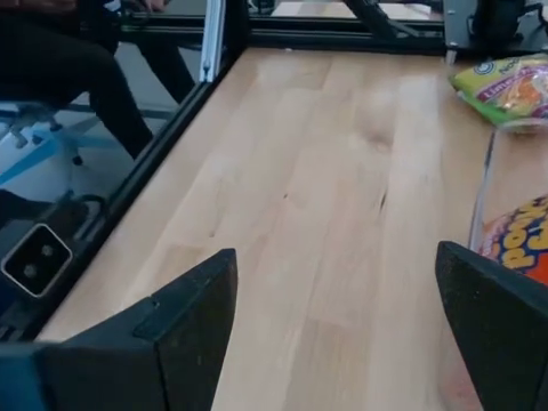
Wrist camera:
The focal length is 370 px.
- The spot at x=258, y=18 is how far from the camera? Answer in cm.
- approximately 56.8 centimeters
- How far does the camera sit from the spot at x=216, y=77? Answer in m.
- approximately 0.507 meters
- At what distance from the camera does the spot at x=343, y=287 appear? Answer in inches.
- approximately 10.6 inches
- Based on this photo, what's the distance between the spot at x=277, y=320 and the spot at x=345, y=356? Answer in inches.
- approximately 2.1 inches
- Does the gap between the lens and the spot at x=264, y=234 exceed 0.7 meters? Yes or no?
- no
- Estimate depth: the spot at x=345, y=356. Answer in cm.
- approximately 23.2 centimeters
